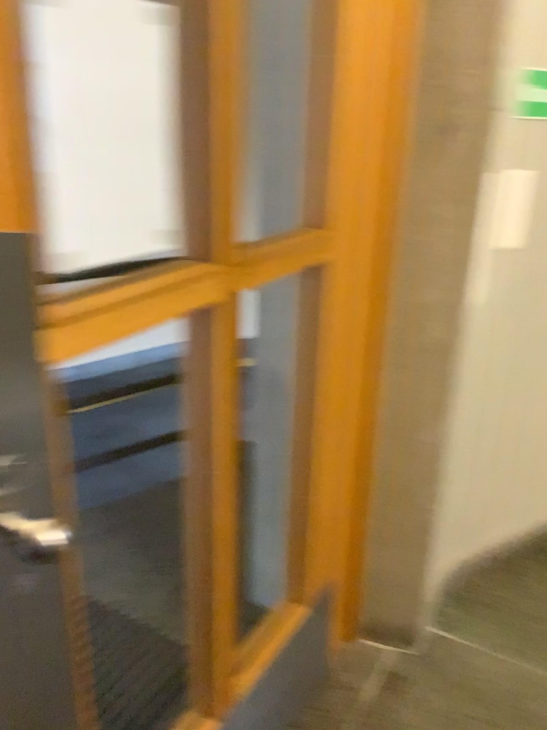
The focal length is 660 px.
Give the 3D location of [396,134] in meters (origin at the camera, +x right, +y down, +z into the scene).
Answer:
(0.27, -0.50, 1.43)

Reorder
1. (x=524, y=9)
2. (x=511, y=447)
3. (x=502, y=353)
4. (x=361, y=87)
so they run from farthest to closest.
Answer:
(x=511, y=447)
(x=502, y=353)
(x=524, y=9)
(x=361, y=87)

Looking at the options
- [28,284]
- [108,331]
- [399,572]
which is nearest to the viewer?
[28,284]

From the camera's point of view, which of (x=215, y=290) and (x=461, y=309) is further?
(x=461, y=309)

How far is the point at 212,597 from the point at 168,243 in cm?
65

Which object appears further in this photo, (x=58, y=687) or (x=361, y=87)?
(x=361, y=87)

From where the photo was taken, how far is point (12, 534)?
73cm

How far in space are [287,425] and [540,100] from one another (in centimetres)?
108

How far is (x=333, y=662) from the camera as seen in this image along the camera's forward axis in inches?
72.8

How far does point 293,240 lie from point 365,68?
393mm

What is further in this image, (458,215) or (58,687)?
(458,215)

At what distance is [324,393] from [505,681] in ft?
3.35

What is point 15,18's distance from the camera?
0.64 m

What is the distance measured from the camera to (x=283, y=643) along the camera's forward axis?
60.2 inches

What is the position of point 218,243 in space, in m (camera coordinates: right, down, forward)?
(-0.08, -0.18, 0.99)

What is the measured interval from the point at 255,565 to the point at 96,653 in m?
0.52

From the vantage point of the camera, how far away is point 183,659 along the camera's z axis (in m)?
1.81

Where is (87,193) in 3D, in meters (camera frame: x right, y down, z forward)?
(-0.22, -0.20, 0.79)

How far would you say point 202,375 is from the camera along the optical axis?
3.43 ft

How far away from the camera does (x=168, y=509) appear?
2555mm

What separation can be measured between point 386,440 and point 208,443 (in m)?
0.73

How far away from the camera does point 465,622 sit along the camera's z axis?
202cm

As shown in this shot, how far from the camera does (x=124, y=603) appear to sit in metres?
2.03
